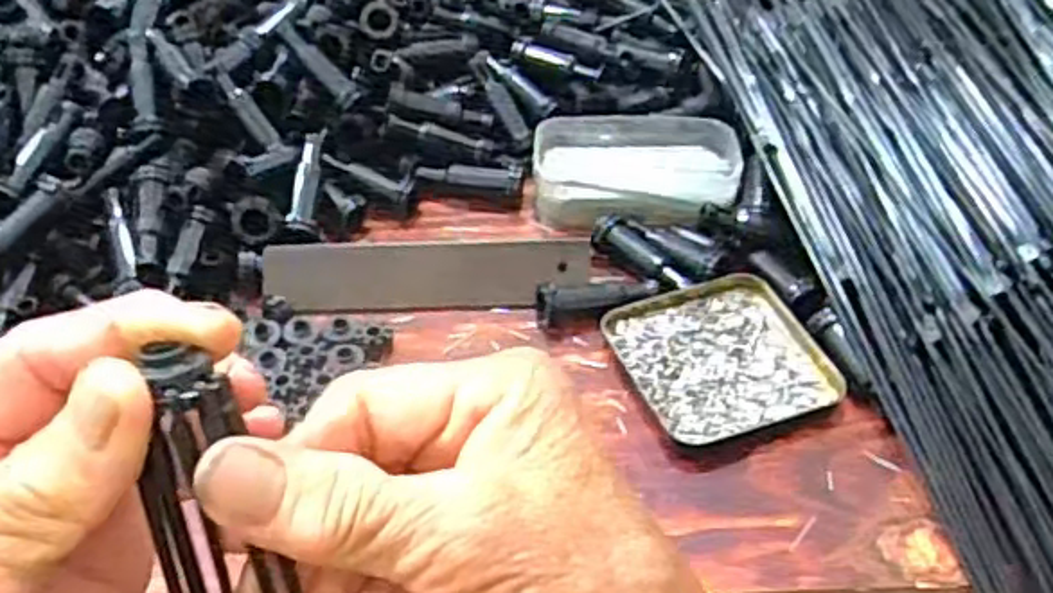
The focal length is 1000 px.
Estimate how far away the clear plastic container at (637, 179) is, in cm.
59.9
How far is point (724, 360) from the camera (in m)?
0.51
